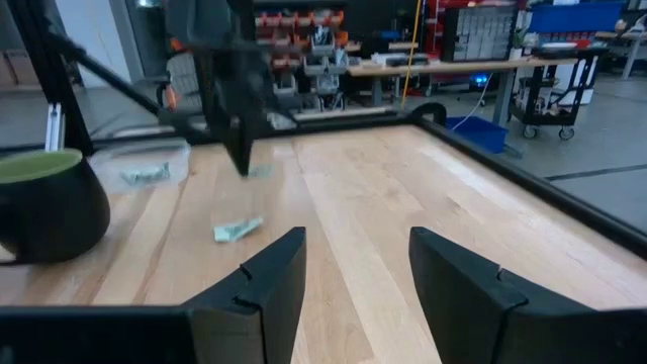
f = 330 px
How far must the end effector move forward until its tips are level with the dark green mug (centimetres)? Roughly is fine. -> approx. 20 cm
